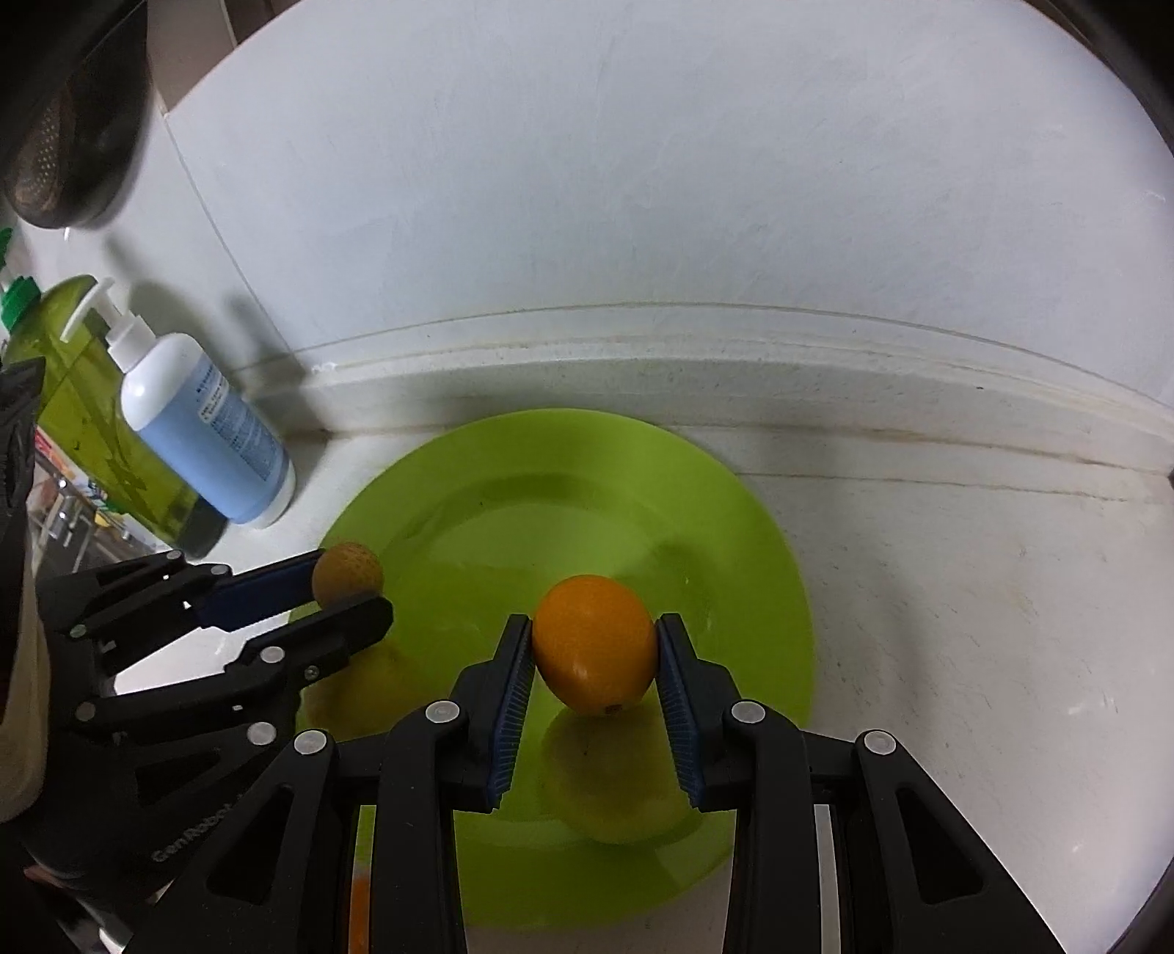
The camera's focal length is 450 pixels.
### When the kumquat is moved over to the pump bottle, does it end up farther from the camera or closer to it?
Farther

### Right or left? Which way must the pump bottle be moved for it to appear horizontally centred in the photo?
Right

### To reach the pump bottle in this image, which way should the kumquat go vertically?
Up

### In this image, would the kumquat be right or left of the pump bottle?
Right

